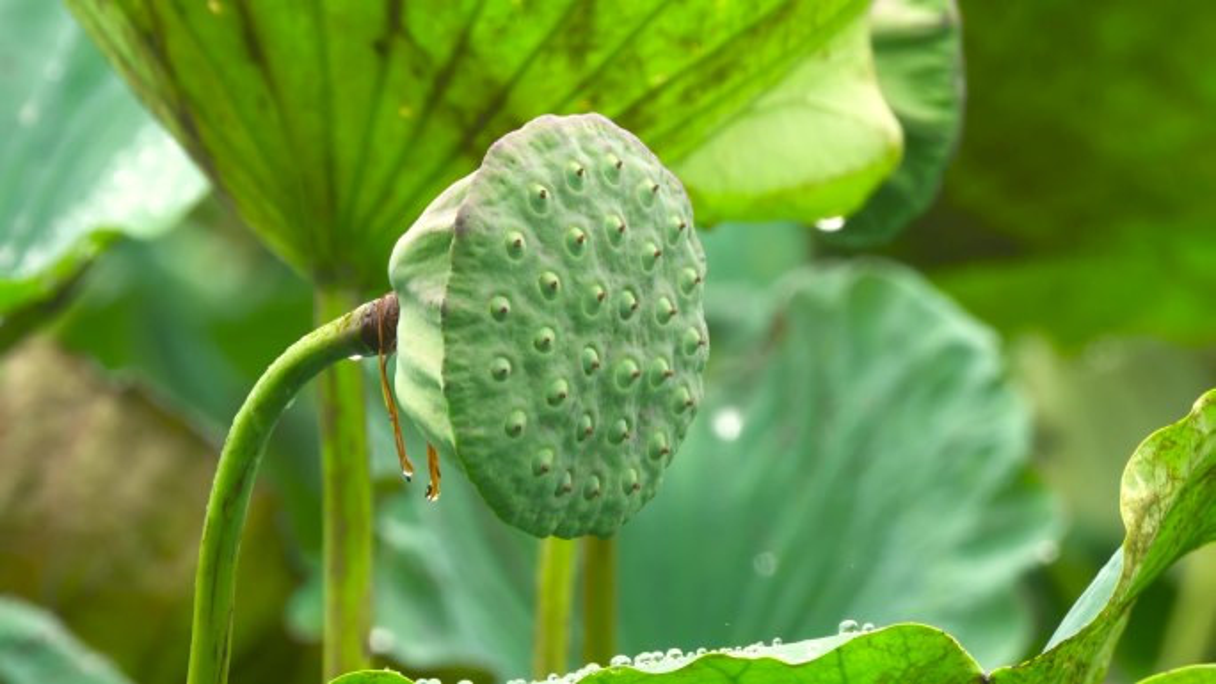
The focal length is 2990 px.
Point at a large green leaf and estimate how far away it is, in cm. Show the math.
Location: (845, 480)
Endpoints: (624, 615), (1005, 381)
Apparent size = √((1005 - 624)² + (615 - 381)²) = 447 px
True size ≈ 19.8 cm
Distance from the camera = focal length × true size / apparent size = 2990 × 19.8 / 447 = 132.4 cm
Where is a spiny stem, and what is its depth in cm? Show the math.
Location: (344, 507)
Endpoints: (340, 290), (347, 670)
Apparent size = √((347 - 340)² + (670 - 290)²) = 380 px
True size ≈ 11.3 cm
Distance from the camera = focal length × true size / apparent size = 2990 × 11.3 / 380 = 88.9 cm
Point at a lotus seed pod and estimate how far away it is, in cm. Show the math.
Location: (553, 324)
Endpoints: (553, 533), (557, 118)
Apparent size = √((557 - 553)² + (533 - 118)²) = 415 px
True size ≈ 9.9 cm
Distance from the camera = focal length × true size / apparent size = 2990 × 9.9 / 415 = 71.3 cm
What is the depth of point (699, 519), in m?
1.367
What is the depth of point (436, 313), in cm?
70.3
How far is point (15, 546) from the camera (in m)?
1.304
